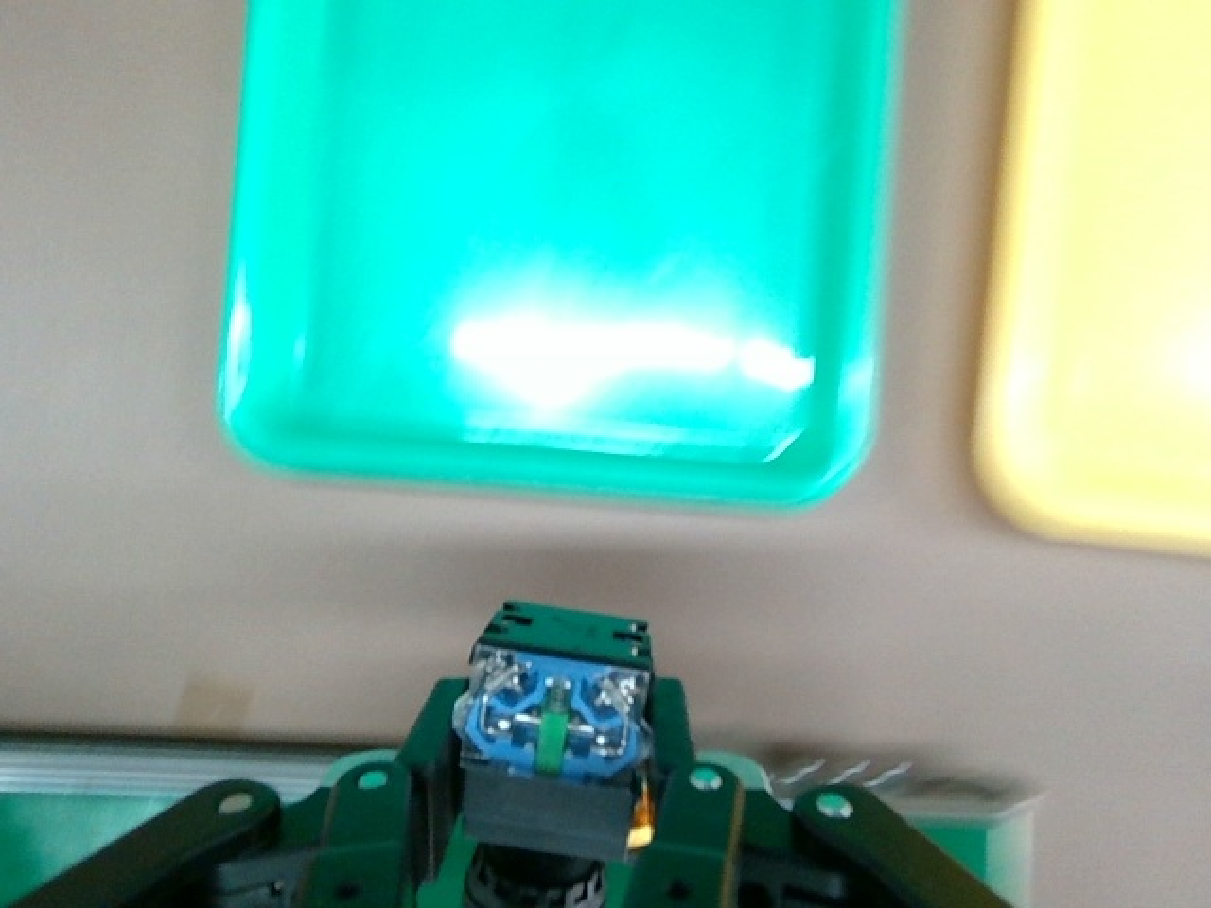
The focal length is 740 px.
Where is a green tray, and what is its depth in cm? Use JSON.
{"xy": [557, 244], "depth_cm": 30.5}
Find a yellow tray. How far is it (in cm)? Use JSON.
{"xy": [1094, 388], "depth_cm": 30.2}
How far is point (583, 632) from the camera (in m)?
0.15
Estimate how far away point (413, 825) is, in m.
0.12
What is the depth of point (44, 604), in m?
0.31
